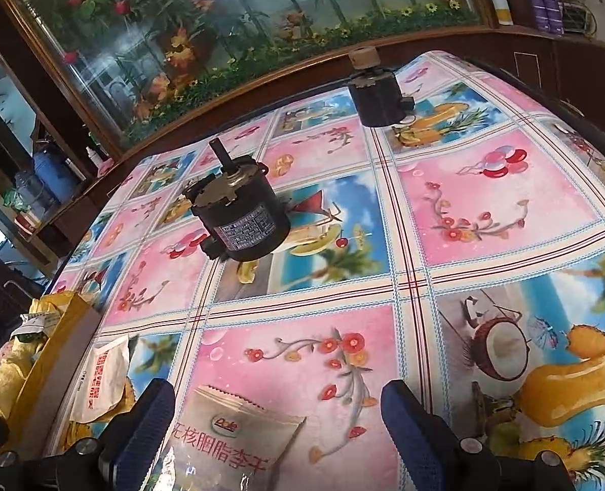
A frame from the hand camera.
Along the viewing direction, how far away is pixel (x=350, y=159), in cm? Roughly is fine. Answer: 30
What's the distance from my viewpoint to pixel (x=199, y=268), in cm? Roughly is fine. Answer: 26
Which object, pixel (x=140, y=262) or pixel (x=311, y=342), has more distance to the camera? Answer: pixel (x=140, y=262)
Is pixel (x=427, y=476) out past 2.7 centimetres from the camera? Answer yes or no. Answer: Yes
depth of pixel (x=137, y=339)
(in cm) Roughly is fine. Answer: 23
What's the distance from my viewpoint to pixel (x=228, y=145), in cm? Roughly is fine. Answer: 50
